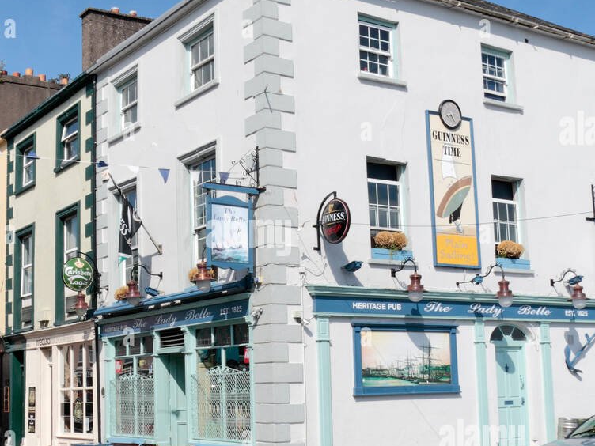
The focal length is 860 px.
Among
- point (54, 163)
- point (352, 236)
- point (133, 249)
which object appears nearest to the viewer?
point (352, 236)

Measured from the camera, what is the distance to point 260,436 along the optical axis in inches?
565

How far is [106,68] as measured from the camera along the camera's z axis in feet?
68.2

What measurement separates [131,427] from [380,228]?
23.4ft

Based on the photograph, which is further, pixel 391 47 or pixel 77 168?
pixel 77 168

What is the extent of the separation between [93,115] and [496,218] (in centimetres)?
998

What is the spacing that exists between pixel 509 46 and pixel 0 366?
53.2 ft

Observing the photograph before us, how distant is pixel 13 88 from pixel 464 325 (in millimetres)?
18024

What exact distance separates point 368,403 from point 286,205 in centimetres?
381

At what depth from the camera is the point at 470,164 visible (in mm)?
17890

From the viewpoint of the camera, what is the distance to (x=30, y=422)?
22832 millimetres

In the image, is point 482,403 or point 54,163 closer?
point 482,403

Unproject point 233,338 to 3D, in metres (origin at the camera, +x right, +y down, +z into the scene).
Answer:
(-1.18, 2.11, 15.64)

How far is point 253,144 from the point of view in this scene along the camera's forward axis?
15398 mm

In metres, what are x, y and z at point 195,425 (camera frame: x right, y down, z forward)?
(-1.99, 3.95, 16.45)

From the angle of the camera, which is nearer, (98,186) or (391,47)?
(391,47)

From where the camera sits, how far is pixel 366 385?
1527 centimetres

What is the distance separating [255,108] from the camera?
15373mm

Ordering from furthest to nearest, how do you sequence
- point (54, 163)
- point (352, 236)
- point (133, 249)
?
point (54, 163)
point (133, 249)
point (352, 236)

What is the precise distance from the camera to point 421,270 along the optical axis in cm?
1653

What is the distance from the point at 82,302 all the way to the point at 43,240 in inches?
148

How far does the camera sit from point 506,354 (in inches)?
694

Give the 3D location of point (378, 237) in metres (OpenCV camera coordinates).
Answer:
(1.49, 0.28, 16.03)
